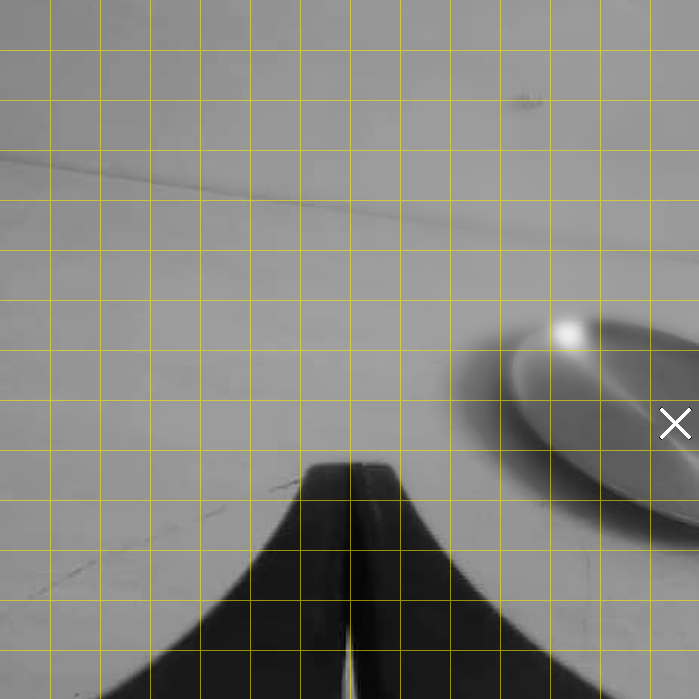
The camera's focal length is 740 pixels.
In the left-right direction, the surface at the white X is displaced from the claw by two hundred eleven millimetres right.
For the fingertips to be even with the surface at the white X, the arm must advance three hundred thirty millimetres.
